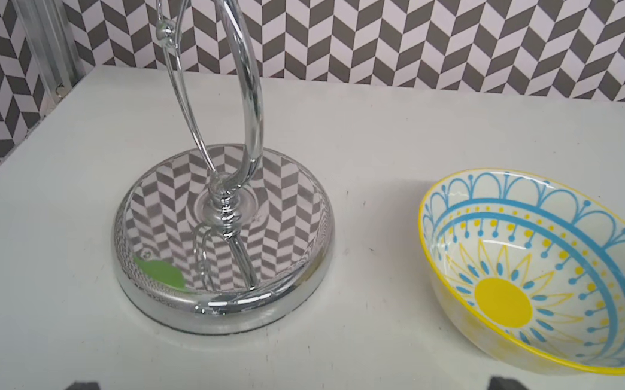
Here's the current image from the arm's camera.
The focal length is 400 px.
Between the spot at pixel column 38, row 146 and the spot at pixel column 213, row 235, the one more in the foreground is the spot at pixel column 213, row 235.
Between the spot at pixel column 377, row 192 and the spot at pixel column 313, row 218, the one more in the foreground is the spot at pixel column 313, row 218.
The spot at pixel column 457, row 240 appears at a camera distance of 294 millimeters.
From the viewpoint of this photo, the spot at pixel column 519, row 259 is 296 millimeters away.
